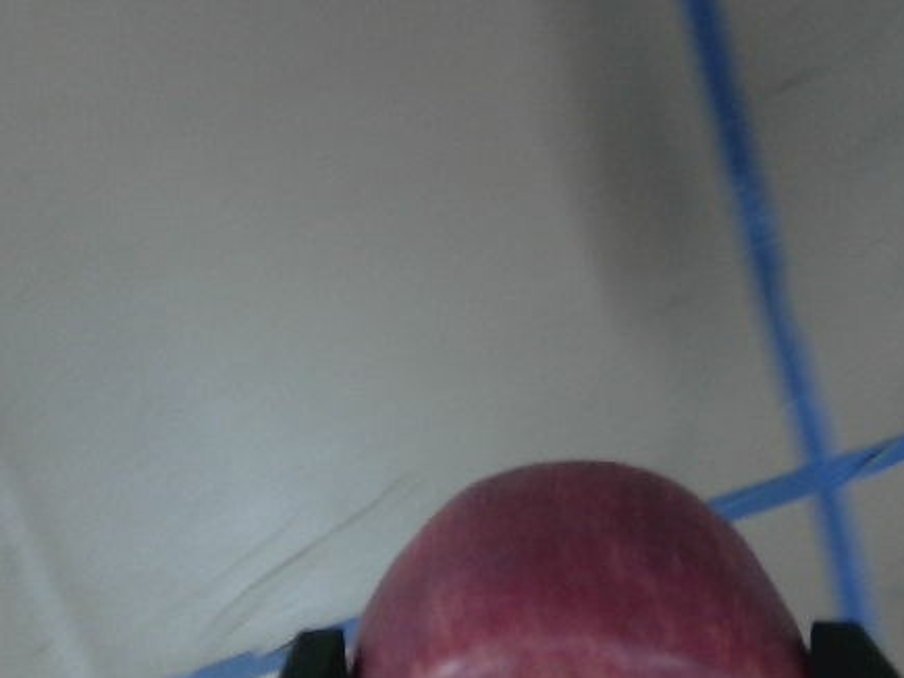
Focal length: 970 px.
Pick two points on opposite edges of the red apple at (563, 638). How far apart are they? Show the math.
Real size ~ 6.4 cm
Edge pixels: (358, 638), (799, 638)
Size in pixels = 799 - 358 = 441 px
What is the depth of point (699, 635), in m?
0.13
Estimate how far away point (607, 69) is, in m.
0.28
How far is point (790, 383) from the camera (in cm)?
30.1
